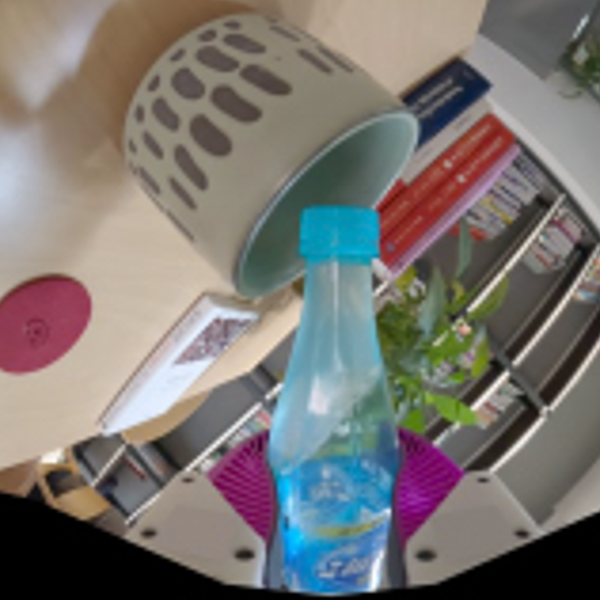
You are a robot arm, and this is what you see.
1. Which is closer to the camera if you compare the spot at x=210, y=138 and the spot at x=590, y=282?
spot at x=210, y=138
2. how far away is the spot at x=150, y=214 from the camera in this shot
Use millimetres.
178
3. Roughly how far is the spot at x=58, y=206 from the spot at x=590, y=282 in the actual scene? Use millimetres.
2403
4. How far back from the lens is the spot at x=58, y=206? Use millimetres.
118
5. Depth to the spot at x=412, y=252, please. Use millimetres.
289
